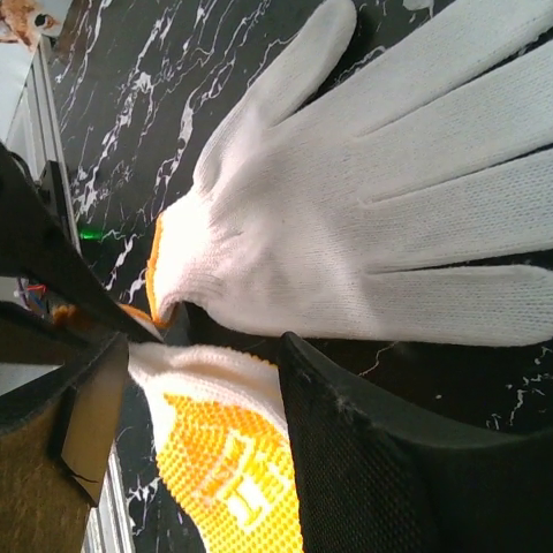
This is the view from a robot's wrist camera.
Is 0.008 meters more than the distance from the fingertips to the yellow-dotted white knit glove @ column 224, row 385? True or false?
False.
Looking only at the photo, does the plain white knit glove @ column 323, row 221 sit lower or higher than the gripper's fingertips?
Higher.
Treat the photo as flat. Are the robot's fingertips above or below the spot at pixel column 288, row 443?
Above.
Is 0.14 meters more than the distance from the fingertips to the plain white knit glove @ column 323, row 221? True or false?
True.
